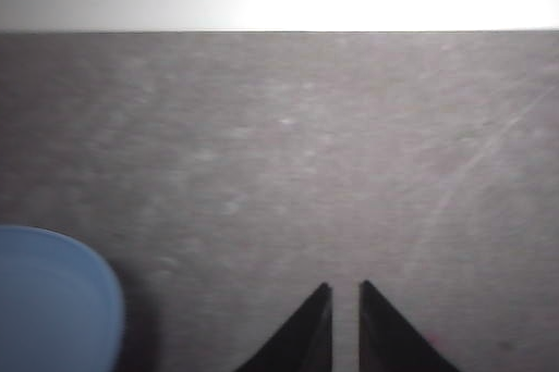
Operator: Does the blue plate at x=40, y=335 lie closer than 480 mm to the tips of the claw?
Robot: Yep
